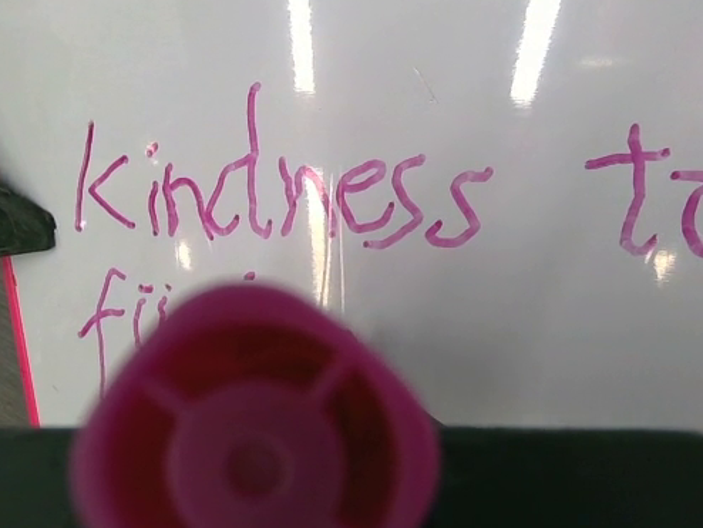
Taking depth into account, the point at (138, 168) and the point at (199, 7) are 0.06 meters apart.
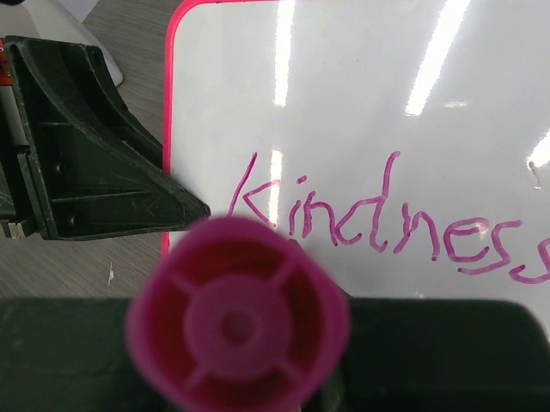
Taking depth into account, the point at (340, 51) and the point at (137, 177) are 0.12 meters apart.
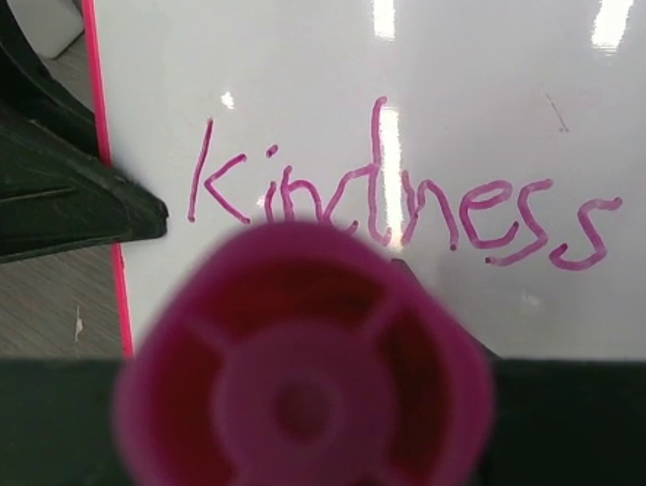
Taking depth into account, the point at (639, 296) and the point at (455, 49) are 0.08 meters apart.
